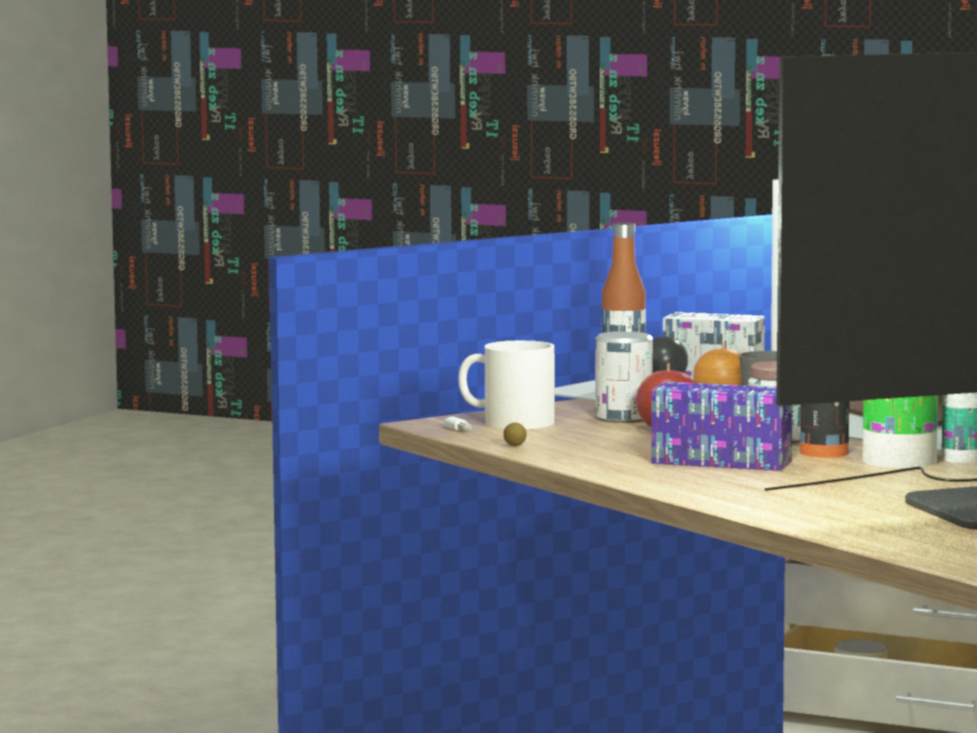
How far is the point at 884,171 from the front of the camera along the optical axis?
9.517ft

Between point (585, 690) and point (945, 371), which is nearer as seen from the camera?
point (945, 371)

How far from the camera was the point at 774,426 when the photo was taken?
3.228 meters

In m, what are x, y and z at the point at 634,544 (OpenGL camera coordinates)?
(0.221, -0.268, -4.138)

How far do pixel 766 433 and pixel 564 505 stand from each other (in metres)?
0.858

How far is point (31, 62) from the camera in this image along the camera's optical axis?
7002 millimetres

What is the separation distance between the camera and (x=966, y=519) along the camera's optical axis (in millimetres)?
2920

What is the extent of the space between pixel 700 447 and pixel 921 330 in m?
0.405

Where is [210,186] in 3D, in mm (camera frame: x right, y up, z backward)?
(-732, 473, -7229)

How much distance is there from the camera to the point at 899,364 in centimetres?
294.0

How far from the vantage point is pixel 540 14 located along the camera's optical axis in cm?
674.6

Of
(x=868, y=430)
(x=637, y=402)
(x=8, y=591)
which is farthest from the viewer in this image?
(x=8, y=591)

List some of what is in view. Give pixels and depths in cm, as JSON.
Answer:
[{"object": "ball", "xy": [514, 434], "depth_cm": 338.5}, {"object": "plug", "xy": [457, 424], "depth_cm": 350.2}]

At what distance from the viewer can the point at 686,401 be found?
10.688ft

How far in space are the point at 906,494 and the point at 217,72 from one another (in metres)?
4.381

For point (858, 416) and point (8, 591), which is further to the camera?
point (8, 591)

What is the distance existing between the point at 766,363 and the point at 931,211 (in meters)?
0.541

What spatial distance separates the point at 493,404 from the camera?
3.527m
